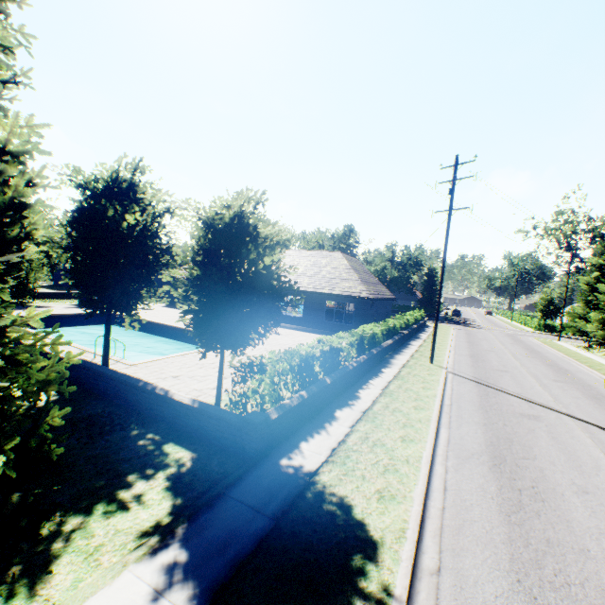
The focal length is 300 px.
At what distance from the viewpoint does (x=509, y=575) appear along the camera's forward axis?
4559mm

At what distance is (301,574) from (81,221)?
11749 mm

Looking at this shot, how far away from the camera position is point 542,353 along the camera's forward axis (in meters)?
27.0

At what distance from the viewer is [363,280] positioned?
28953 millimetres

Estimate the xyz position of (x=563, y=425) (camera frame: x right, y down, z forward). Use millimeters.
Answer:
(9147, 4317, 10586)

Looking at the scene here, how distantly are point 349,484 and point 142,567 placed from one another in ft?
12.3

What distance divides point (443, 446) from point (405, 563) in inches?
178

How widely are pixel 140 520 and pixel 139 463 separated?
1.62 meters

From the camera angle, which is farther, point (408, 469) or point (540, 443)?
point (540, 443)

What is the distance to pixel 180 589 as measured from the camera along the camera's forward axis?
379 centimetres

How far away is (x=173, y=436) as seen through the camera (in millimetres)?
7480

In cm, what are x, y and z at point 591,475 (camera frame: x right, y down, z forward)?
(722, 432, 757)

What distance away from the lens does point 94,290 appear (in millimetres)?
10711

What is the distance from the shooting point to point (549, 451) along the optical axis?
28.2 feet

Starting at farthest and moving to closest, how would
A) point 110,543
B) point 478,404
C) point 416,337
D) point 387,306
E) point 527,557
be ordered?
point 387,306, point 416,337, point 478,404, point 527,557, point 110,543

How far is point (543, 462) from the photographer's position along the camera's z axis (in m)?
7.94

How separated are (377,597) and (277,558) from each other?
1.41 m

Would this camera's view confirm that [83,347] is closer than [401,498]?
No

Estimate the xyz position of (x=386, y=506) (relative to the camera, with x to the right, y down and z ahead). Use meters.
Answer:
(1.55, 3.78, 5.61)

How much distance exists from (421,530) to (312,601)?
2445mm

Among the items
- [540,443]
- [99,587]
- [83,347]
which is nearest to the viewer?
[99,587]

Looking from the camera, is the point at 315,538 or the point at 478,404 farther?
the point at 478,404

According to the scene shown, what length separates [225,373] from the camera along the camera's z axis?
12.6 metres
